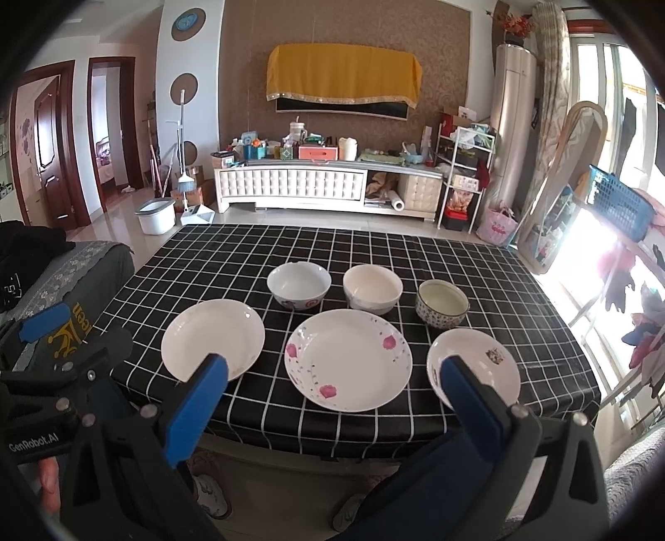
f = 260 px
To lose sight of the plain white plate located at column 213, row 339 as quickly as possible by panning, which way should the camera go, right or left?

right

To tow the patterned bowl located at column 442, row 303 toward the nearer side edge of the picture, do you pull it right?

yes

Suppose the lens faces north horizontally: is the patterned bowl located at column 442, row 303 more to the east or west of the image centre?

east

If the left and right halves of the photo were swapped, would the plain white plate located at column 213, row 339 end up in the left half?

no

